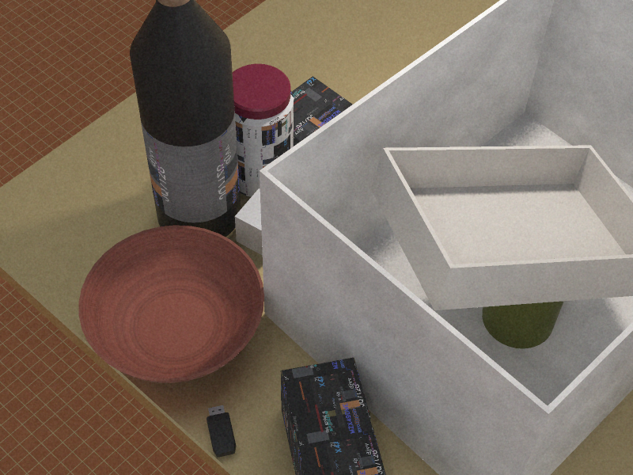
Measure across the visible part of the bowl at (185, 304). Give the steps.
Actual size ≈ 17.1 cm
Endpoints: (79, 304), (263, 304)
Size in pixels = 263 − 79 = 184 px
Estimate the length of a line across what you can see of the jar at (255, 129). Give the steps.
Actual size ≈ 5.8 cm
Endpoints: (235, 131), (292, 128)
Size in pixels = √((292 − 235)² + (131 − 128)²) = 57 px
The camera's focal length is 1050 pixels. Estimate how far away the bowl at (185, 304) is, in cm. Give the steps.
Depth = focal length × actual size / size in pixels = 1050 × 17.1 / 184 = 97.6 cm
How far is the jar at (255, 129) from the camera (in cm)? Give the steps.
Depth = focal length × actual size / size in pixels = 1050 × 5.8 / 57 = 106.8 cm
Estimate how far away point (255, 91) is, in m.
1.018
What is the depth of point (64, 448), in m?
1.789
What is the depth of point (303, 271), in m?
0.903
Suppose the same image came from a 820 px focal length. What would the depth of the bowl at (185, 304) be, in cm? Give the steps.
Depth = focal length × actual size / size in pixels = 820 × 17.1 / 184 = 76.2 cm
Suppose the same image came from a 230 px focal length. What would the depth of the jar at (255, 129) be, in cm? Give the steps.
Depth = focal length × actual size / size in pixels = 230 × 5.8 / 57 = 23.4 cm
